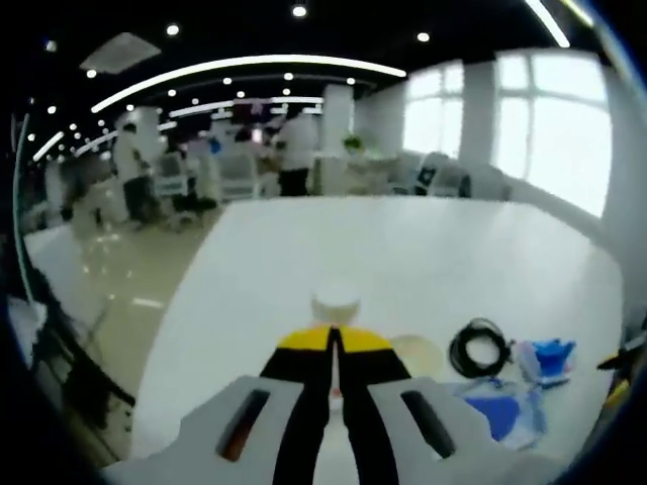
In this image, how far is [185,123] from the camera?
2366 mm

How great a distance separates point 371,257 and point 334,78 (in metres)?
5.256

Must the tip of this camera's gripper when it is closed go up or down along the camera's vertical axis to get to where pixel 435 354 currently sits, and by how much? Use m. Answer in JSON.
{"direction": "down", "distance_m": 0.069}

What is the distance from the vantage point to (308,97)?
15.913 ft

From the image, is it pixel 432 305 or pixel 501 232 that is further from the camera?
pixel 501 232

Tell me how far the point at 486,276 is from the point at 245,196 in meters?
2.201

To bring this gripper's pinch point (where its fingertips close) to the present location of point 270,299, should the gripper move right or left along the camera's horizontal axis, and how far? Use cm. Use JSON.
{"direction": "left", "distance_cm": 10.5}

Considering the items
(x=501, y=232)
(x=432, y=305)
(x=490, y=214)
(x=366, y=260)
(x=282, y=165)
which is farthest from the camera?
(x=282, y=165)

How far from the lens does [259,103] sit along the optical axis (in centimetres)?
243.8

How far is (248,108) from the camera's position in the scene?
2377 mm

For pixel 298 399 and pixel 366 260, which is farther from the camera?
pixel 366 260

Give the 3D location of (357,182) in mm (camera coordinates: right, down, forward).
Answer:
(376, -824, 3119)

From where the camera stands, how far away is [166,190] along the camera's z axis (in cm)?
200.2

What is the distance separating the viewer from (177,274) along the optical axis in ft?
5.156

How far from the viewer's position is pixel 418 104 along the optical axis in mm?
3401

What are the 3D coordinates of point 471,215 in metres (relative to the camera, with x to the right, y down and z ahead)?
(0.661, -0.105, 0.865)

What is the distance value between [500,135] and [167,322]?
3234mm

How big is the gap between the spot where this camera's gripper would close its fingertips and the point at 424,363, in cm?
12.9

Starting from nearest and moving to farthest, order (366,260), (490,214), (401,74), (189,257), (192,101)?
(366,260)
(490,214)
(189,257)
(401,74)
(192,101)

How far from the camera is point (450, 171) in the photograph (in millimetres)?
2025

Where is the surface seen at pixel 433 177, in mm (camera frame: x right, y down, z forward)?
(1111, -665, 2120)

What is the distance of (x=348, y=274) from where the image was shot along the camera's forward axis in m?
0.436

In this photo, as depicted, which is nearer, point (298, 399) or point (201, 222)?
point (298, 399)

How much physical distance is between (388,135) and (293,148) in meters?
3.222

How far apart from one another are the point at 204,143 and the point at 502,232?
3584mm

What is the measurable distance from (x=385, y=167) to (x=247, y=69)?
3.855 metres

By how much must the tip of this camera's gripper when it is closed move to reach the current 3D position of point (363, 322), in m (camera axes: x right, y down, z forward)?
(0.052, 0.084, 0.195)
